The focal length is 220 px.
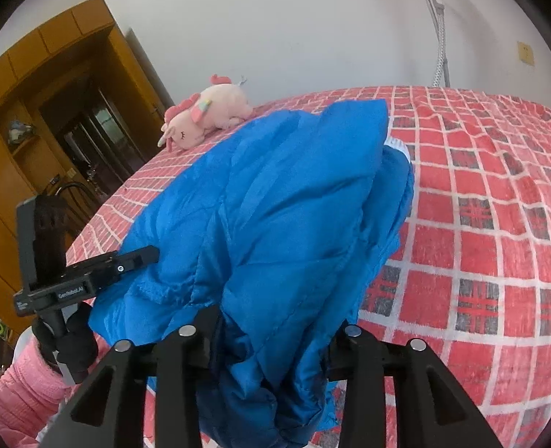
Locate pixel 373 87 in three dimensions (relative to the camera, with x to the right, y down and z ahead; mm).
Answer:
(281, -392, 509)

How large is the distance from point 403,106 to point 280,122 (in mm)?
367

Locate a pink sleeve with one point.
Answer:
(22, 395)

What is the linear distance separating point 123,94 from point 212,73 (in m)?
1.14

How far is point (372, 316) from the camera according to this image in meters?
0.14

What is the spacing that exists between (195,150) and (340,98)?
42.9 cm

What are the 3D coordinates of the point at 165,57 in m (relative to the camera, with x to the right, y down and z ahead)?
(-0.816, -1.270, 1.178)

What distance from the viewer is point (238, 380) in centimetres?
7.2

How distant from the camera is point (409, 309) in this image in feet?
0.43

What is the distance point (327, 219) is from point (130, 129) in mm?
2856

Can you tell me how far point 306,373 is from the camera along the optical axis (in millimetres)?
70

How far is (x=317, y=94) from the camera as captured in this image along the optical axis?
1.960ft

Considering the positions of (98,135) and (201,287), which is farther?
(98,135)

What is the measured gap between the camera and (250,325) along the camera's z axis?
0.264 ft

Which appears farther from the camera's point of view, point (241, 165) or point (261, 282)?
point (241, 165)

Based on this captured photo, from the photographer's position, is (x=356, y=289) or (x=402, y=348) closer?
(x=402, y=348)

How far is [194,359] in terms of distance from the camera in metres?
0.06

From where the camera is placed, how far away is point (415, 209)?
0.19 m
